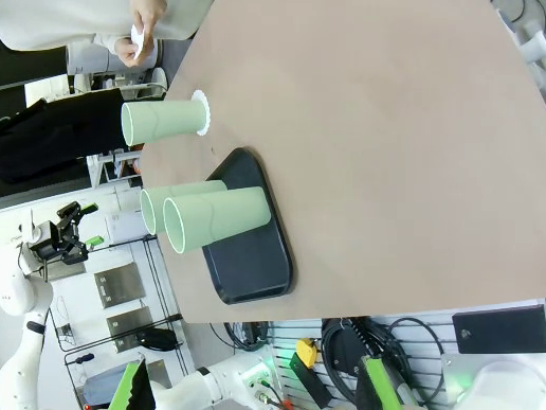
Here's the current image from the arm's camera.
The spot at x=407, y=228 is 0.0 cm above the tabletop.
